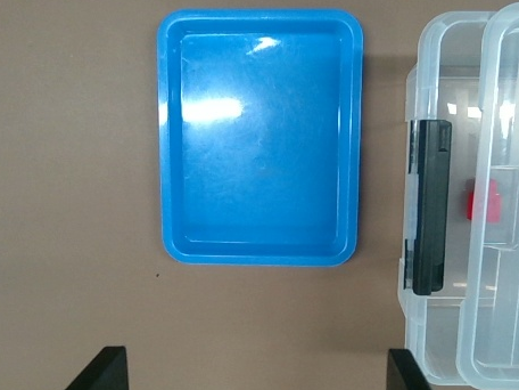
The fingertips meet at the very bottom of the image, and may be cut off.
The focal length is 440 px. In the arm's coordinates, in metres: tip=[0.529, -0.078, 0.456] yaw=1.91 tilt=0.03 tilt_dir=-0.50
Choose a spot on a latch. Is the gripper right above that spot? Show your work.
Latch: at (428, 208)
Where the gripper would land: (286, 215)
Error right in the picture ≈ 0.147 m
Error up in the picture ≈ 0.029 m
Picture right, in the arm's axes = (cos(yaw), sin(yaw)) = (cos(1.91), sin(1.91)) = (-0.333, 0.943)
Picture up, in the arm's axes = (-sin(yaw), cos(yaw)) = (-0.943, -0.333)
Move = error right · picture right + error up · picture up = 0.147 · (-0.333, 0.943) + 0.029 · (-0.943, -0.333) = (-0.076, 0.129) m
Goal = tip + move = (0.529, -0.078) + (-0.076, 0.129) = (0.453, 0.051) m
Length of the move = √((-0.076)² + 0.129²) = 0.150 m
Lined up (within 0.02 m)? 0.150 ≥ 0.02, so no
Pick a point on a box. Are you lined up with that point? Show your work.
Box: at (436, 364)
Where the gripper would land: (286, 215)
Error right in the picture ≈ 0.170 m
Error up in the picture ≈ -0.152 m
Picture right, in the arm's axes = (cos(yaw), sin(yaw)) = (cos(1.91), sin(1.91)) = (-0.333, 0.943)
Picture up, in the arm's axes = (-sin(yaw), cos(yaw)) = (-0.943, -0.333)
Move = error right · picture right + error up · picture up = 0.170 · (-0.333, 0.943) + (-0.152) · (-0.943, -0.333) = (0.087, 0.211) m
Goal = tip + move = (0.529, -0.078) + (0.087, 0.211) = (0.616, 0.133) m
Length of the move = √(0.087² + 0.211²) = 0.228 m
Lined up (within 0.02 m)? 0.228 ≥ 0.02, so no
